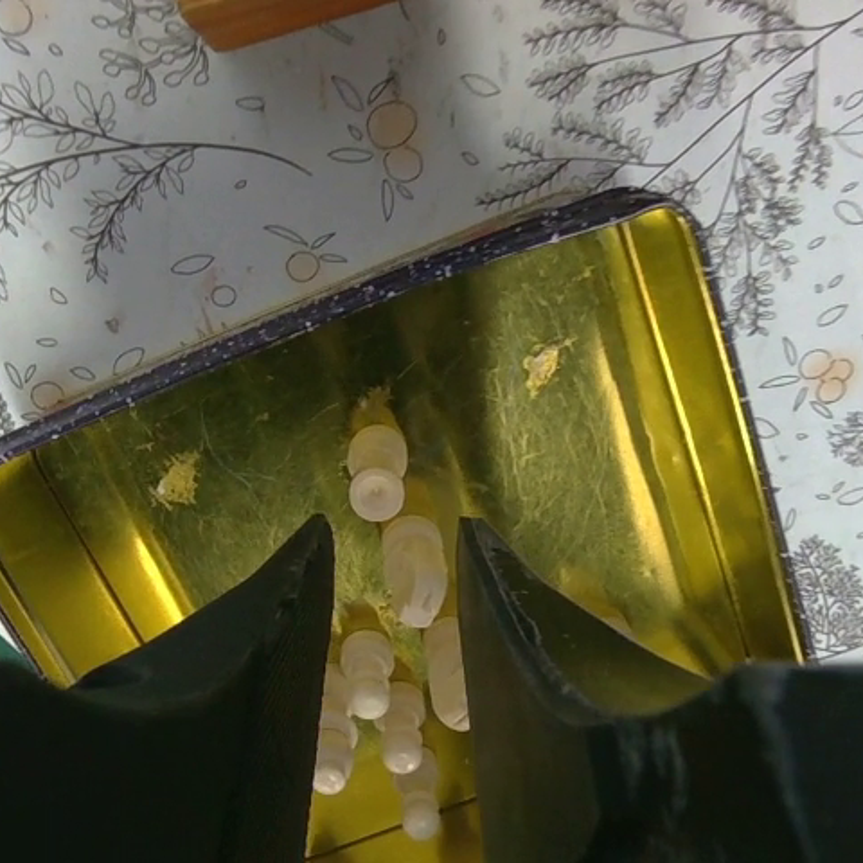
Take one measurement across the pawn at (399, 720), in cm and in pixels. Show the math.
Physical span ~ 2.7 cm
Edges: (397, 774), (402, 682)
Span in pixels = sqrt((402 - 397)**2 + (774 - 682)**2) = 92 px
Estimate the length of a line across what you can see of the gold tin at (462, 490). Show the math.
Physical span ~ 17.1 cm
Edges: (4, 614), (744, 415)
Span in pixels = sqrt((744 - 4)**2 + (614 - 415)**2) = 766 px
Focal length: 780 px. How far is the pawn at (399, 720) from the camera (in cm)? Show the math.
Depth = focal length * physical span / span in pixels = 780 * 2.7 / 92 = 22.9 cm
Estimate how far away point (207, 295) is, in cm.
20.5
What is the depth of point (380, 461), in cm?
19.5
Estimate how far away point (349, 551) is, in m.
0.225
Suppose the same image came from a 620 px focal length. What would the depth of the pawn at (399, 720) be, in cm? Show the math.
Depth = focal length * physical span / span in pixels = 620 * 2.7 / 92 = 18.2 cm
